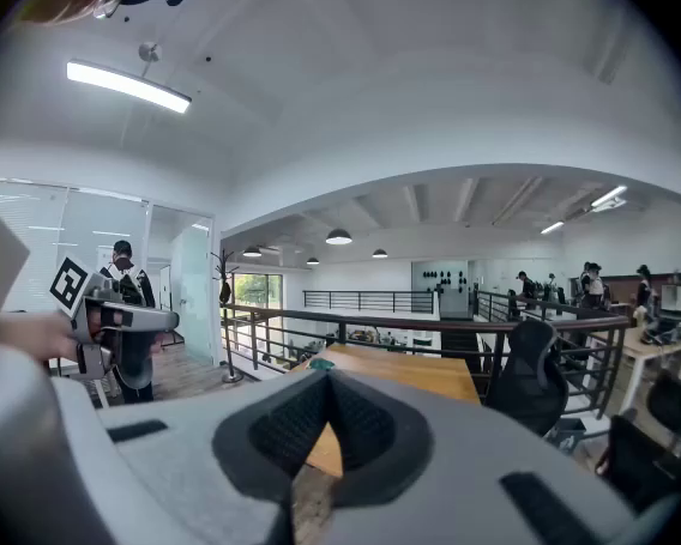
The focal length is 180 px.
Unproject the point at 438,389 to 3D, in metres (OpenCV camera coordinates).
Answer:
(0.476, 0.559, 0.711)

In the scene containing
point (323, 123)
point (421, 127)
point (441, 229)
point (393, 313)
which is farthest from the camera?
point (393, 313)

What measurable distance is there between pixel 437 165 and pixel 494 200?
4.374 metres

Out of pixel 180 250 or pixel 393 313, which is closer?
pixel 180 250

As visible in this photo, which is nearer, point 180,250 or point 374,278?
point 180,250

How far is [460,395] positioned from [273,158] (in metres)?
2.911

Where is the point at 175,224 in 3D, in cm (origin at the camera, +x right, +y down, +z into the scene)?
(-270.1, -82.8, 228.4)

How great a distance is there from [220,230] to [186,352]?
2356mm

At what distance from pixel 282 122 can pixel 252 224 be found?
153.3cm

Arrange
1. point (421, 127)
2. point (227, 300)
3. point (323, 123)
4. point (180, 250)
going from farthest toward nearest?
point (180, 250), point (227, 300), point (323, 123), point (421, 127)

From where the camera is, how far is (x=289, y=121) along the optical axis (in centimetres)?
201.8

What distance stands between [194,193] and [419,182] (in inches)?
111.17

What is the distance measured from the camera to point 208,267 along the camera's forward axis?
224.2 centimetres

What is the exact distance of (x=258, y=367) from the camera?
215.5 cm

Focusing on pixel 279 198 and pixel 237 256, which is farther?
pixel 237 256

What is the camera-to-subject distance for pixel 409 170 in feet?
4.323

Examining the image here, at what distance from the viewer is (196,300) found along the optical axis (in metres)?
2.344

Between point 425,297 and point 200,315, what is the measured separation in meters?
6.409

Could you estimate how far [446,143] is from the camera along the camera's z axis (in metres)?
1.191

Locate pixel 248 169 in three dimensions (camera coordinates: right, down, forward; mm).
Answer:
(-1366, -1576, 2345)

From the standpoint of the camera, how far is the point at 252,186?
2.241m

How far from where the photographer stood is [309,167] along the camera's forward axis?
1788 mm

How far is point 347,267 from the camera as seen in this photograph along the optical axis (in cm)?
720.9
